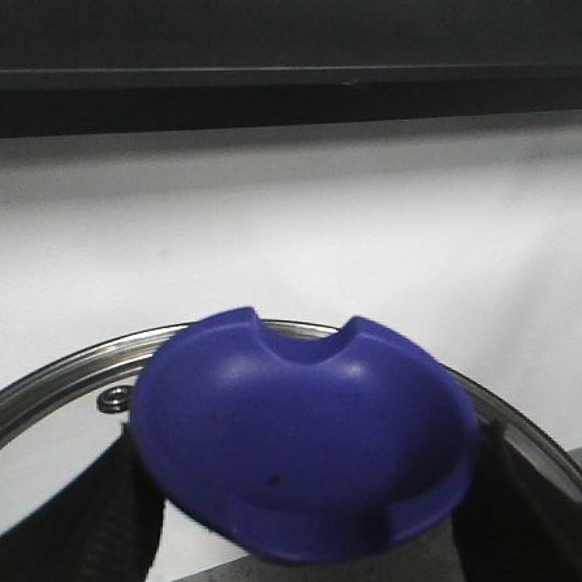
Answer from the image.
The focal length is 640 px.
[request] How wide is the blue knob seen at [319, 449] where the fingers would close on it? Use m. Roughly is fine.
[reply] 0.05 m.
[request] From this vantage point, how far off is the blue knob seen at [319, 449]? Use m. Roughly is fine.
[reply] 0.12 m.
